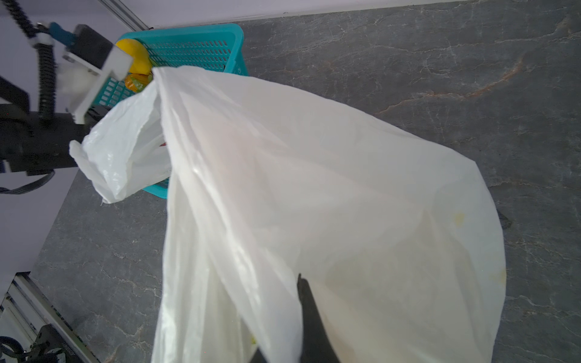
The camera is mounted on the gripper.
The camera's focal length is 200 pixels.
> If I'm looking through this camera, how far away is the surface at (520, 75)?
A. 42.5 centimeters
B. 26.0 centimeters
B
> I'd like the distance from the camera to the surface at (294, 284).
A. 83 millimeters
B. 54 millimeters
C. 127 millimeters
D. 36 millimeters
A
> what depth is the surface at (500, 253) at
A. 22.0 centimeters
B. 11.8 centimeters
A
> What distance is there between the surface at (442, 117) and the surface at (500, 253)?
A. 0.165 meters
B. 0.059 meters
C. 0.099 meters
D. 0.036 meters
A
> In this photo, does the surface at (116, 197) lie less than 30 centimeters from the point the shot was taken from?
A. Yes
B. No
A
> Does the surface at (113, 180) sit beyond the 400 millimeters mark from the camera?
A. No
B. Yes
A
